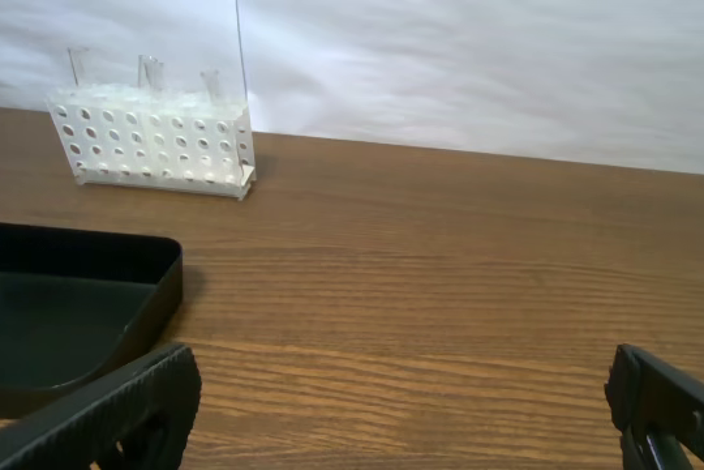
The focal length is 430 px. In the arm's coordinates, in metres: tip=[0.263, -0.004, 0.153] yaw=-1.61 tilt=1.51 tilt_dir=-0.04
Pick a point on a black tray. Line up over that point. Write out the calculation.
Black tray: at (84, 286)
Spot straight below the gripper: below the image
Gap right in the image ~ -0.241 m
Gap up in the image ~ 0.188 m
Image right, in the arm's axes = (cos(yaw), sin(yaw)) = (cos(-1.61), sin(-1.61)) = (-0.039, -0.999)
Image up, in the arm's axes = (-sin(yaw), cos(yaw)) = (0.999, -0.039)
Move = gap right * image right + gap up * image up = -0.241 * (-0.039, -0.999) + 0.188 * (0.999, -0.039) = (0.197, 0.233) m
New position = tip + move = (0.263, -0.004) + (0.197, 0.233) = (0.460, 0.229) m
Distance to move = sqrt(0.197**2 + 0.233**2) = 0.305 m
Lined up before moving (within 0.02 m)? 0.305 >= 0.02, so no
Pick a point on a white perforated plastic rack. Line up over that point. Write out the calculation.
White perforated plastic rack: at (150, 139)
Spot straight below the gripper: below the image
Gap right in the image ~ -0.253 m
Gap up in the image ~ 0.338 m
Image right, in the arm's axes = (cos(yaw), sin(yaw)) = (cos(-1.61), sin(-1.61)) = (-0.039, -0.999)
Image up, in the arm's axes = (-sin(yaw), cos(yaw)) = (0.999, -0.039)
Move = gap right * image right + gap up * image up = -0.253 * (-0.039, -0.999) + 0.338 * (0.999, -0.039) = (0.348, 0.240) m
New position = tip + move = (0.263, -0.004) + (0.348, 0.240) = (0.611, 0.236) m
Distance to move = sqrt(0.348**2 + 0.240**2) = 0.423 m
Lined up before moving (within 0.02 m)? 0.423 >= 0.02, so no
